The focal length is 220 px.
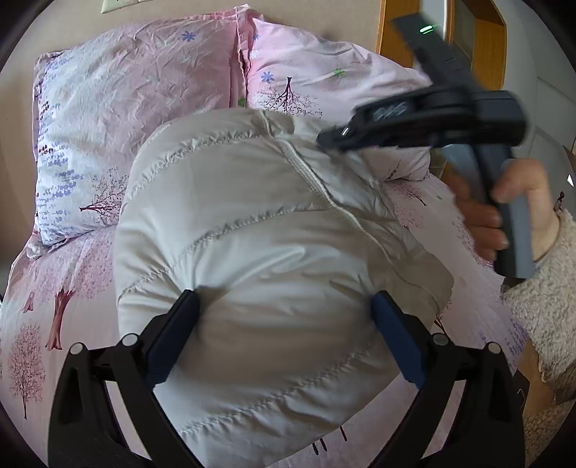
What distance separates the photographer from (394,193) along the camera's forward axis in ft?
1.500

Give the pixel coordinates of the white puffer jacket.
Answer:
[259, 230]

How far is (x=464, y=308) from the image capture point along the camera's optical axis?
0.239 metres

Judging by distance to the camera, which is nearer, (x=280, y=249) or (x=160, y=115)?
(x=280, y=249)

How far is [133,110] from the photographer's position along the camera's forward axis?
237 mm

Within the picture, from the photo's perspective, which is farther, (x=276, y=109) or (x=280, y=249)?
(x=276, y=109)

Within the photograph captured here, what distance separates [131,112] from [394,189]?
21.74 inches

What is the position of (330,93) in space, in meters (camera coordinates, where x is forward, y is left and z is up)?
(0.334, -0.081, 0.261)

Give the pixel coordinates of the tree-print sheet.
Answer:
[47,324]

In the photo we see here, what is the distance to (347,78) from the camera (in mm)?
317

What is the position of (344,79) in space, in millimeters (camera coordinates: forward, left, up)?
(319, -107, 287)

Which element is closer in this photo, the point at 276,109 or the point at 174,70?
the point at 174,70

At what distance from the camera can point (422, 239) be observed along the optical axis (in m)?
0.348

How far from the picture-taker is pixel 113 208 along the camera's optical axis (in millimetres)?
267

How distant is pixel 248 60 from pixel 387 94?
275mm

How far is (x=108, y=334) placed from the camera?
0.561ft

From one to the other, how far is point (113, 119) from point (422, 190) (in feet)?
2.258

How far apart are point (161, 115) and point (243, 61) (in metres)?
0.185

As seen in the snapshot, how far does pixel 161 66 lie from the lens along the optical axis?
8.97 inches
